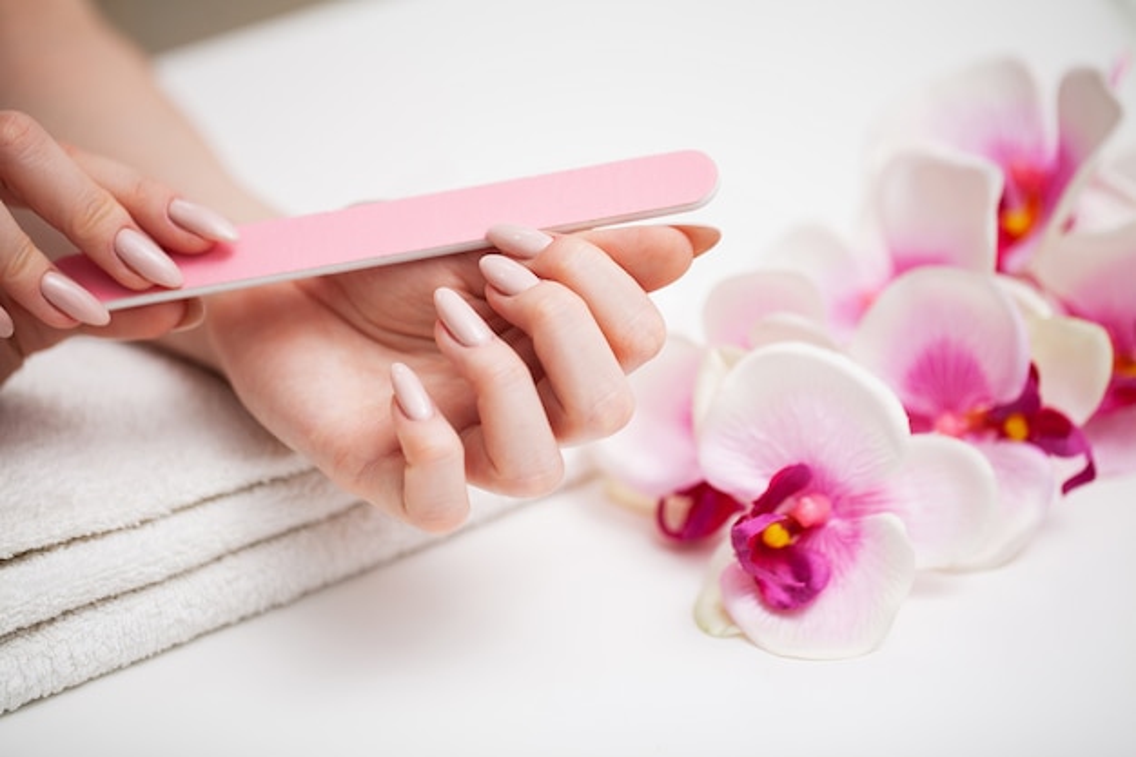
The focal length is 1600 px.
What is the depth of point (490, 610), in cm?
41.4
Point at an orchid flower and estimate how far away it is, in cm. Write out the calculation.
Location: (826, 503)
Opposite edges: (812, 347), (844, 656)
Size in the image = √((844 - 812)² + (656 - 347)²) = 311 px
True size ≈ 7.4 cm
Depth = focal length × true size / size in the image = 1600 × 7.4 / 311 = 38.1 cm
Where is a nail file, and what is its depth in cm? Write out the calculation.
Location: (427, 227)
Opposite edges: (78, 282), (715, 173)
Size in the image = √((715 - 78)² + (282 - 173)²) = 646 px
True size ≈ 15.7 cm
Depth = focal length × true size / size in the image = 1600 × 15.7 / 646 = 38.9 cm
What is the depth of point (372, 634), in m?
0.409
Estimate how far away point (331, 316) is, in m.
0.433
